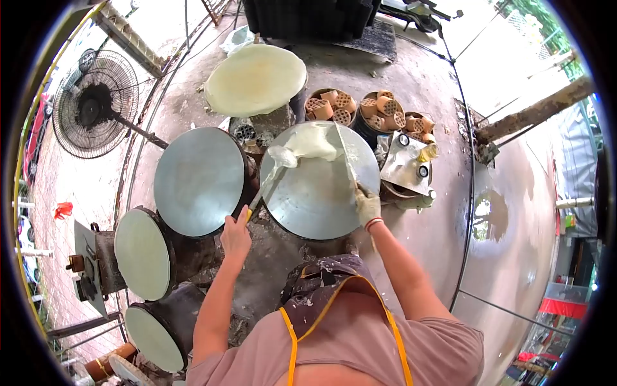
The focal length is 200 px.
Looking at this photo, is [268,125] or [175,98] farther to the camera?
[175,98]

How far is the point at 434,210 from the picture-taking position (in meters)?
1.48

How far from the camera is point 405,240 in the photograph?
1.51 metres

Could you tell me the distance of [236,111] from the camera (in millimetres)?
612

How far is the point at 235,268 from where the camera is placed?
429 mm

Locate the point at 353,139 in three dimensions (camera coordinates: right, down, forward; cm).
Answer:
(15.0, -19.3, 64.9)

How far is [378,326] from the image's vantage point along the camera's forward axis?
8.56 inches

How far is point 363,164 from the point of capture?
2.105 ft

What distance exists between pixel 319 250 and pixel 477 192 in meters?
1.86

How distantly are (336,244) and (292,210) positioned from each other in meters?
0.91

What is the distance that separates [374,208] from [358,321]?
0.34 m

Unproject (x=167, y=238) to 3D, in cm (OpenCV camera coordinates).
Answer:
(-53.9, 16.0, 59.2)

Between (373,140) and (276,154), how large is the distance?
0.82 m

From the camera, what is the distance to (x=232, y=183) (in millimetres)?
609

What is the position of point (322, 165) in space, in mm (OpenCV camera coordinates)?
(39, -96, 625)

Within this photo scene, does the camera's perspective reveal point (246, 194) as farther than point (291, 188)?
Yes

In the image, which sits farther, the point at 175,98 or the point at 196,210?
the point at 175,98

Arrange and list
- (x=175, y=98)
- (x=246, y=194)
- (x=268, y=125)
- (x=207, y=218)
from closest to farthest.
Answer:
1. (x=207, y=218)
2. (x=246, y=194)
3. (x=268, y=125)
4. (x=175, y=98)

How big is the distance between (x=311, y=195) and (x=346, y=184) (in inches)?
4.69

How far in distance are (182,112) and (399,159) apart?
6.373 feet

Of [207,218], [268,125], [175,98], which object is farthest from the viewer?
[175,98]

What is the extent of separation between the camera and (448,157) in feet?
5.27

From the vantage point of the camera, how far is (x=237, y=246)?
450 mm
